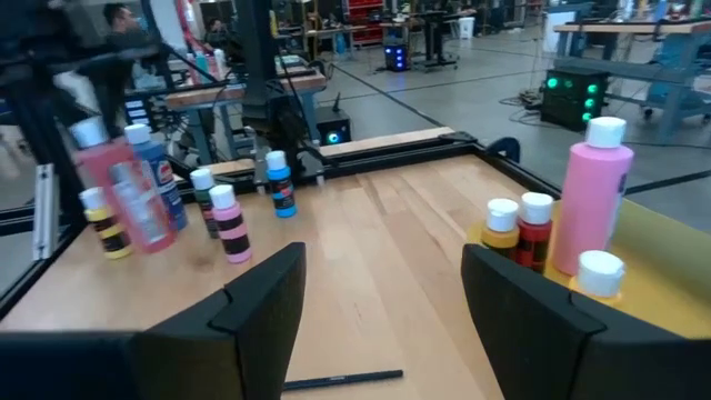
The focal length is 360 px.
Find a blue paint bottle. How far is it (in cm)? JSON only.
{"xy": [149, 150], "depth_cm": 50.2}
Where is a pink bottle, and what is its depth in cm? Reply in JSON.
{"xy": [601, 159], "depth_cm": 31.9}
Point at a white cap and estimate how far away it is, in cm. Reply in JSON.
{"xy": [601, 272], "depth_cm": 24.7}
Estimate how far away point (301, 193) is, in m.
0.633
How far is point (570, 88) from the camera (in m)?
3.187
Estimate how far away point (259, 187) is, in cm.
64.8
